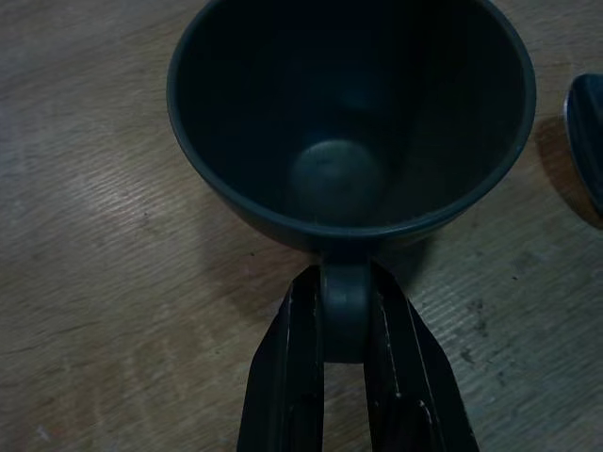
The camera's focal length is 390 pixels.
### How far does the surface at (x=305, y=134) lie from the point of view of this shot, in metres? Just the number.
0.153

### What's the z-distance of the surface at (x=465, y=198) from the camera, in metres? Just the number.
0.080

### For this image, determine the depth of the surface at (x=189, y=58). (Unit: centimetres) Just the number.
9.3

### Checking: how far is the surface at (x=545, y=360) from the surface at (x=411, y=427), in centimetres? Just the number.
10.6

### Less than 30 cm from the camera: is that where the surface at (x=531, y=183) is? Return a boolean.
true

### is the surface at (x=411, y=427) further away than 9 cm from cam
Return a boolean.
false

